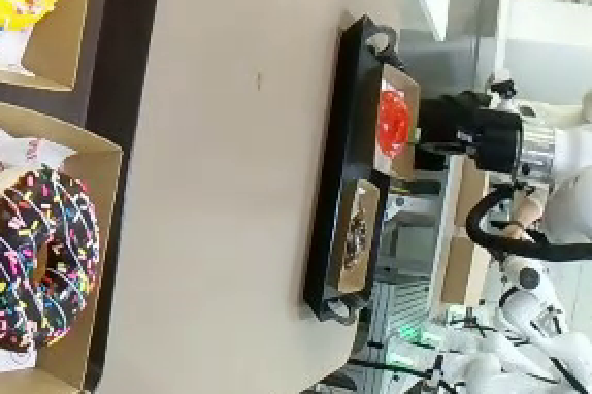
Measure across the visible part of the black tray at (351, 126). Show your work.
Actual size: about 40.1 cm
Opposite edges: (333, 317), (377, 26)
Apparent size = sqrt((377 - 333)^2 + (317 - 26)^2) = 294 px
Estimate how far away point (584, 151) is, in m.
0.95
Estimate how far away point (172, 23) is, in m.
0.52
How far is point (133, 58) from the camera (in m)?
0.44
